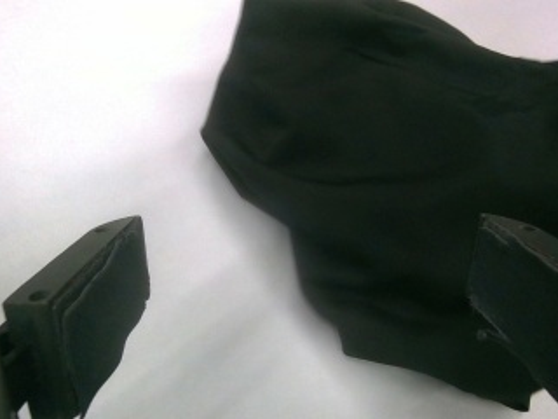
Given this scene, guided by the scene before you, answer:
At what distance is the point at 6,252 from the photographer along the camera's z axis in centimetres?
15.6

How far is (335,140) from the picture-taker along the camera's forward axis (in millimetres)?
192

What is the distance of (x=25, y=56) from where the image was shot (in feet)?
0.719

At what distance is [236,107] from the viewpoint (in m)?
0.199

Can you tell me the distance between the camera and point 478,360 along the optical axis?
0.502 ft

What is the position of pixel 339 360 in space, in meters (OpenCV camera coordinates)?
(0.024, 0.061, 0.153)

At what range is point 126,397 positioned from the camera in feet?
0.442

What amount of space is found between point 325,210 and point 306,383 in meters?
0.073

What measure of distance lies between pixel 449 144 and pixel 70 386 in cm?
18.1

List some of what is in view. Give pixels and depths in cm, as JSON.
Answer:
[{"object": "black cloth", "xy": [440, 175], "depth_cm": 18.1}]

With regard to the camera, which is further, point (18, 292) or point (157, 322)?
point (157, 322)

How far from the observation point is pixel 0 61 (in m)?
0.214

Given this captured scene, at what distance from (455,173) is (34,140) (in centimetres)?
20.9

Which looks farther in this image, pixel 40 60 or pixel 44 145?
pixel 40 60

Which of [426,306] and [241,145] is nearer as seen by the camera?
[426,306]

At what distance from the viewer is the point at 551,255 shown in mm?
73

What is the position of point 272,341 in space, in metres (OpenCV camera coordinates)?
(-0.003, 0.053, 0.153)

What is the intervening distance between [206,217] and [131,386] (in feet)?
0.252
